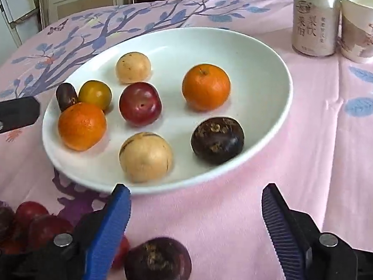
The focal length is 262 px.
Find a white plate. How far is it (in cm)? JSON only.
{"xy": [272, 70], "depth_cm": 25.9}
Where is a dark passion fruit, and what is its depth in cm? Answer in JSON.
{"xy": [157, 270], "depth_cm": 13.9}
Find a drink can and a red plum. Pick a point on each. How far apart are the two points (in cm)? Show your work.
Drink can: pixel (314, 19), depth ~ 28.2 cm
Red plum: pixel (140, 103), depth ~ 23.1 cm
Gap across the image ~ 22.5 cm
Depth gap = 28.2 - 23.1 = 5.1 cm
Straight-line distance = sqrt(gap across the image**2 + depth gap**2) = sqrt(22.5**2 + 5.1**2) = 23.1 cm
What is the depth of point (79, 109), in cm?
21.9
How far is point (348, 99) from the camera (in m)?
0.25
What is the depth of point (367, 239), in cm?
14.0
